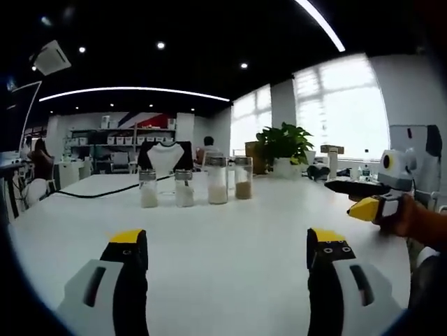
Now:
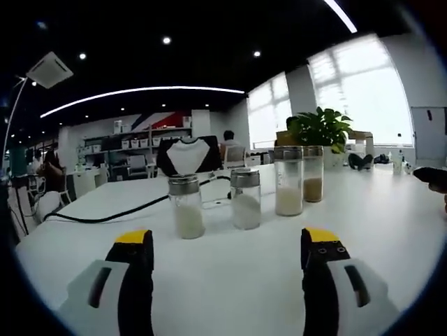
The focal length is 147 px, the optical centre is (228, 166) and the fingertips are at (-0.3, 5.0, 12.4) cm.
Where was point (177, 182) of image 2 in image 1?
[144, 173]
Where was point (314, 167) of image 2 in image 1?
[248, 174]
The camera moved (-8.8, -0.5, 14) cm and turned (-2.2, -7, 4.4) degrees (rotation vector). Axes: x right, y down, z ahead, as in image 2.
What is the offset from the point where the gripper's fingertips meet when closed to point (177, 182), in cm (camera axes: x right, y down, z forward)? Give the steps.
Same point in image 1: (144, 173)
Lens distortion: too large to triangulate
Depth ~ 18.3 cm
Right of the camera ~ -6.7 cm
Down from the camera ~ 2.0 cm
From the fingertips = (right, down, depth) - fingertips = (-6.7, 2.0, 18.3) - (-0.3, 5.0, 12.4) = (-6.4, -3.0, 5.9) cm
Would closing now pinch that exact spot? no
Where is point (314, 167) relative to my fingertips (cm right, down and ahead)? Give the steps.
Same point in image 1: (248, 174)
Lens distortion: too large to triangulate
Depth ~ 27.8 cm
Right of the camera ~ 18.7 cm
Down from the camera ~ 0.1 cm
From the fingertips = (right, down, depth) - fingertips = (18.7, 0.1, 27.8) - (-0.3, 5.0, 12.4) = (19.0, -4.9, 15.4) cm
Would closing now pinch that exact spot? no
